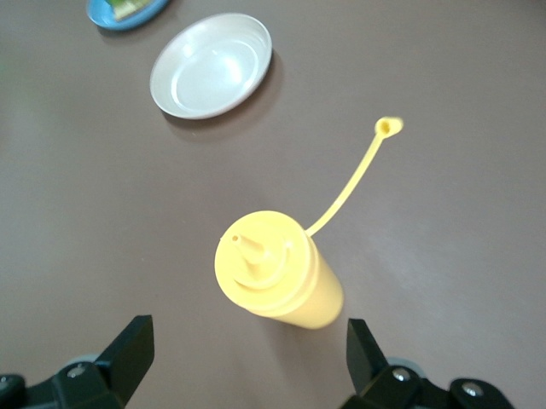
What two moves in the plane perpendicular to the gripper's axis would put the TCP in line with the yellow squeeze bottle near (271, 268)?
right: 0.9 cm, up: 2.2 cm
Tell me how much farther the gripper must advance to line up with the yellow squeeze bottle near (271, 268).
2.2 cm
